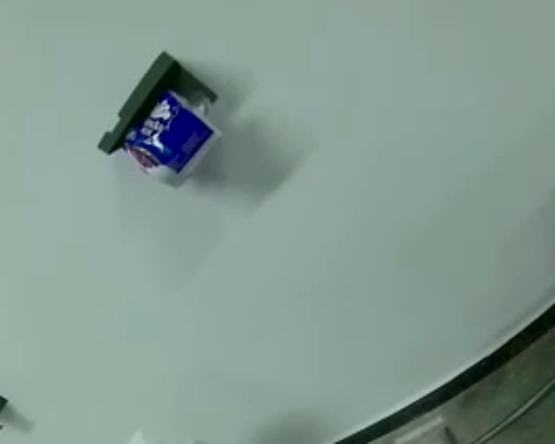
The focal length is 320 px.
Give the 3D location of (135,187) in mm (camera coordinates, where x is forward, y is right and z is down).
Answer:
(552, -253, -73)

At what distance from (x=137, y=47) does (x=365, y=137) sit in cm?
40.4

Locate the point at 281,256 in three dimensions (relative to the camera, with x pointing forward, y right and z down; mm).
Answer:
(649, 10, 67)

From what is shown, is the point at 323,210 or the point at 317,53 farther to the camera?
the point at 323,210

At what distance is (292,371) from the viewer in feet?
2.502

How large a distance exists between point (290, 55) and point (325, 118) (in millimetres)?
116

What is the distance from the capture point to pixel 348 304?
2.338 ft

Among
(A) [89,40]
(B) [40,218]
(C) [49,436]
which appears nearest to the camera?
(A) [89,40]

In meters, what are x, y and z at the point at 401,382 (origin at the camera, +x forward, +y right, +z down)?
(0.833, 0.365, 0.412)

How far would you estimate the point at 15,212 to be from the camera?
1.684ft

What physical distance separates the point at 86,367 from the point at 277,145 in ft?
2.353

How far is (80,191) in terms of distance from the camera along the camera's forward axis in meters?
0.533

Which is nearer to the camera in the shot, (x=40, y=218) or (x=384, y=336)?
(x=40, y=218)

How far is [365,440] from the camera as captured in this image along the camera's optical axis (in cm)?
90.9

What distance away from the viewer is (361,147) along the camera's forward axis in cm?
59.9

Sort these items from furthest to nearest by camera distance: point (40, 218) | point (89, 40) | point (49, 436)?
point (49, 436), point (40, 218), point (89, 40)

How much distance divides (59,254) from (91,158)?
0.226m

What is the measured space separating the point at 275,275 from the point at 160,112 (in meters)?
0.386

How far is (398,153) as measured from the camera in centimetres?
61.2

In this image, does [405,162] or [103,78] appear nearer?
[103,78]

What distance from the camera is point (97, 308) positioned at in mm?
618

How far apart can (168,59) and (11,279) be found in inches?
23.41

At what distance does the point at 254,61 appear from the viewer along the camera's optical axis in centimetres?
52.1
